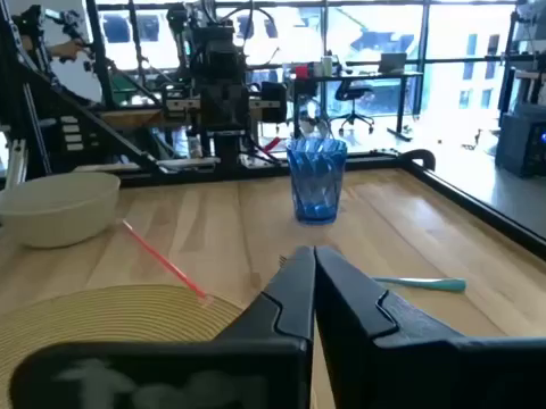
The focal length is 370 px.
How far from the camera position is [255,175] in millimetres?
761

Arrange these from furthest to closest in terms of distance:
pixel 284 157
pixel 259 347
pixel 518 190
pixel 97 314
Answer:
pixel 518 190 > pixel 284 157 > pixel 97 314 > pixel 259 347

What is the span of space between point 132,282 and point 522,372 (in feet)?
1.446

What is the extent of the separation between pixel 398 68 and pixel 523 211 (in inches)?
96.44

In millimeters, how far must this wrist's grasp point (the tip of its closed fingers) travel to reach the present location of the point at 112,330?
312

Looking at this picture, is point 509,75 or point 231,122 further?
point 509,75

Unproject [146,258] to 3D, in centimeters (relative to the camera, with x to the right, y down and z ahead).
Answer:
(-16.2, 6.9, 48.0)

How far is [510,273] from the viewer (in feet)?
1.344

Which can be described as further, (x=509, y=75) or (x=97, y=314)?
(x=509, y=75)

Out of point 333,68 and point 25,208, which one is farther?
point 333,68

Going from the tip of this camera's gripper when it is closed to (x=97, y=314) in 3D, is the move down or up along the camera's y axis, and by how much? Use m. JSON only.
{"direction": "down", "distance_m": 0.092}

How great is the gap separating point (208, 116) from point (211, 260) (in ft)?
0.728

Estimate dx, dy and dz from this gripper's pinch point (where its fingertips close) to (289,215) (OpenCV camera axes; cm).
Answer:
(1.2, -0.1, 47.8)

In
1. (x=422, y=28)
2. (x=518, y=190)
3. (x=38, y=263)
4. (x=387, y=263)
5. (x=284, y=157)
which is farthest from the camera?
(x=422, y=28)

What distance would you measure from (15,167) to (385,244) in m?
0.630

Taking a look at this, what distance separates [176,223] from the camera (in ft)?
1.893

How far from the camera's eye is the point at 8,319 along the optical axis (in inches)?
14.65

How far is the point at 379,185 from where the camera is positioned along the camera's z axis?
0.693 metres

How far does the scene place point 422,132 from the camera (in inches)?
179.32

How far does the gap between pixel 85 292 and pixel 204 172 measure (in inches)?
14.87

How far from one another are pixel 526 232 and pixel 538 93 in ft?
12.305

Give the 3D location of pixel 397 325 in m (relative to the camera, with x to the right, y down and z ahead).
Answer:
(0.021, 0.021, 0.062)

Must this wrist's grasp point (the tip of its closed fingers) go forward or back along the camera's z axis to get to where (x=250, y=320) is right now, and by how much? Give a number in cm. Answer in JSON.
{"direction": "back", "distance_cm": 4.5}

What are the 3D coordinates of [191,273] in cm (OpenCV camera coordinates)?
(-9.6, 8.1, 44.3)

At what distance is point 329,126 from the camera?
176.13 inches

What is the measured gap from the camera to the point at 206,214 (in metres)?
0.600

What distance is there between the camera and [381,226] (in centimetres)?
53.4
